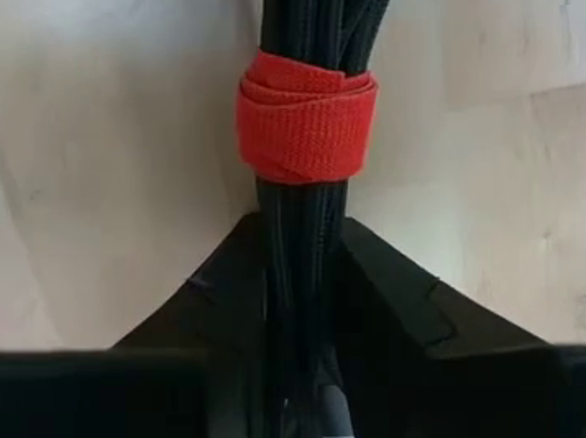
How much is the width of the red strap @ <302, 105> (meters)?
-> 0.02 m
